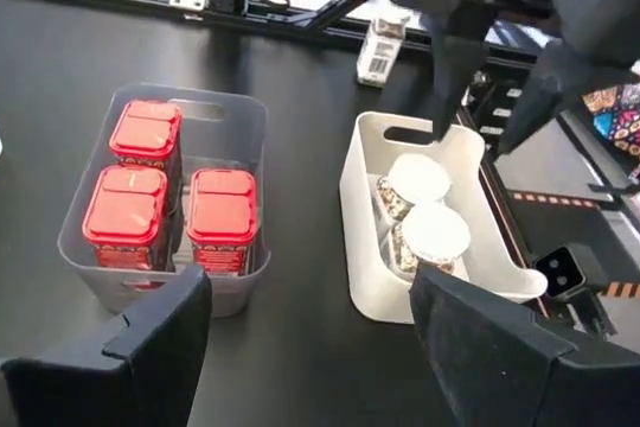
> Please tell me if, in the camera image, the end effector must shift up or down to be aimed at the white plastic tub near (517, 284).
down
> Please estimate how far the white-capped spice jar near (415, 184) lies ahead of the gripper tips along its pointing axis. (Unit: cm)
19
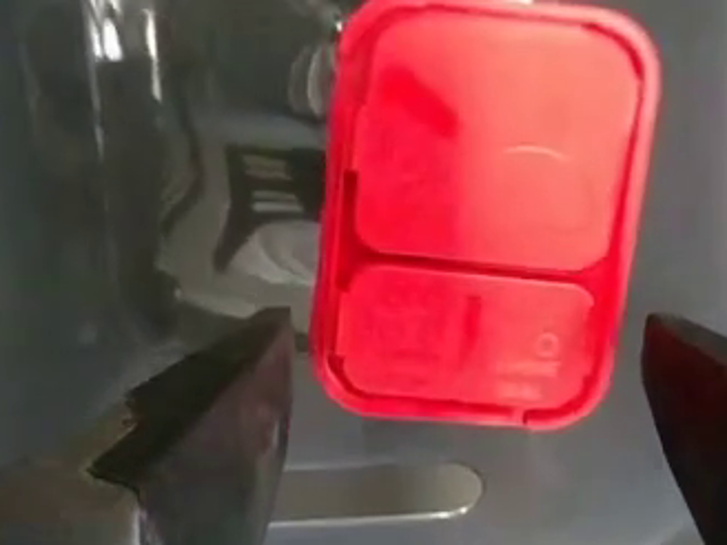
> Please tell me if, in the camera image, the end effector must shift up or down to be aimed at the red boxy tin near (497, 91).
up
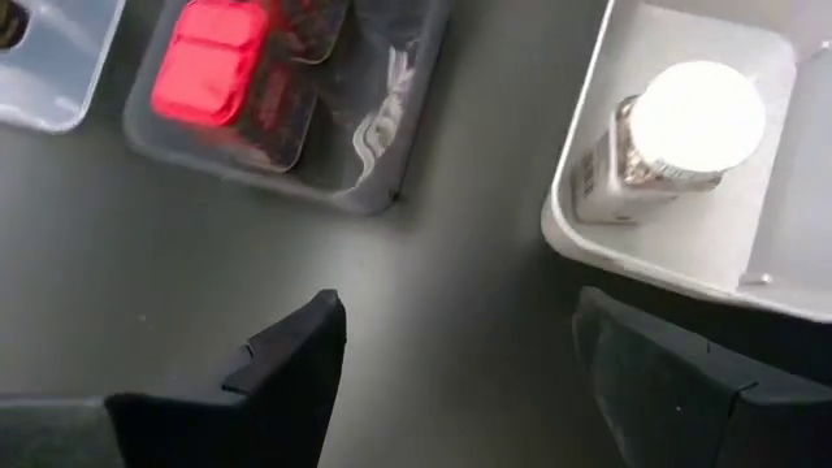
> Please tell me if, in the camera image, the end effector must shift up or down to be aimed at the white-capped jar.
up
